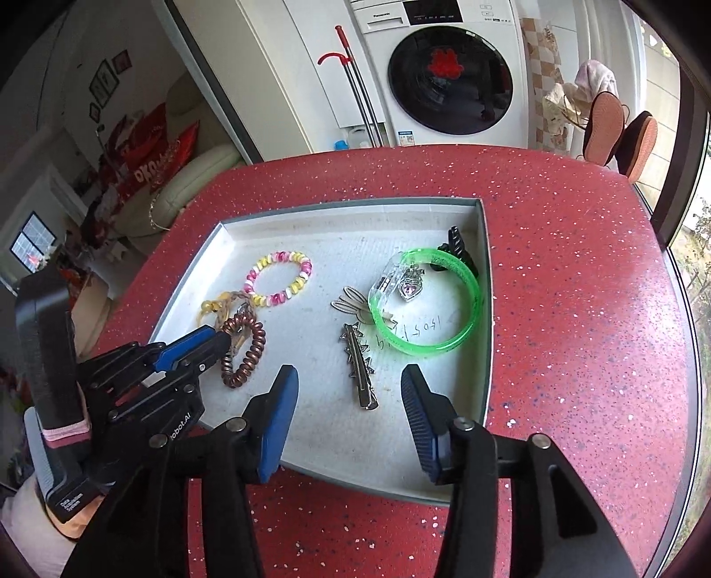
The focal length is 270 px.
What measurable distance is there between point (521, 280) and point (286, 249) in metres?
0.222

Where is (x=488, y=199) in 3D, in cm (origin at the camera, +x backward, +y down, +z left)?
(-23.3, -10.3, -14.0)

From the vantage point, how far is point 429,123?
3.063 feet

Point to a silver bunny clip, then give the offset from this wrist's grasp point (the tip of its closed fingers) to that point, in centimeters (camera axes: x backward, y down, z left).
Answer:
[349,300], offset (-8.1, -3.9, 0.0)

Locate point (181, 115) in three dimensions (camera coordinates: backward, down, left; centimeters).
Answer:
(-116.6, -117.1, 103.6)

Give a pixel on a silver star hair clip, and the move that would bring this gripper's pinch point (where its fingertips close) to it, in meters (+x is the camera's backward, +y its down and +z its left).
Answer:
[360, 367], offset (-0.042, 0.004, -0.007)

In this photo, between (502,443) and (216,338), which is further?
(216,338)

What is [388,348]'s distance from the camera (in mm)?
181

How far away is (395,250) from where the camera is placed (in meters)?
0.228

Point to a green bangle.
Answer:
(429,303)

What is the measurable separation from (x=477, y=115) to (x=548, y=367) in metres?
1.101

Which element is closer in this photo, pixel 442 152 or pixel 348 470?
pixel 348 470

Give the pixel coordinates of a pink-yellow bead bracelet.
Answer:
[280, 278]

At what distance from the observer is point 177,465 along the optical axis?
61 mm

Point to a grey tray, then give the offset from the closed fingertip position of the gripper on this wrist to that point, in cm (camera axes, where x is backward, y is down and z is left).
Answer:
(485, 311), offset (-2.0, -3.2, -8.1)

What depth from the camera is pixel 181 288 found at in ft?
0.853

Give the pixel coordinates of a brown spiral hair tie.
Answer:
[251,355]

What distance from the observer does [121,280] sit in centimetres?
190.7

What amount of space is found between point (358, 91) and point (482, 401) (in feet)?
3.350

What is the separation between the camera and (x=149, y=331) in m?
0.294

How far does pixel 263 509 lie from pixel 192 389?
0.099 m

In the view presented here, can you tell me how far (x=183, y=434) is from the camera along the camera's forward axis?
11.7 centimetres

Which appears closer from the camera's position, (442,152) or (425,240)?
(425,240)
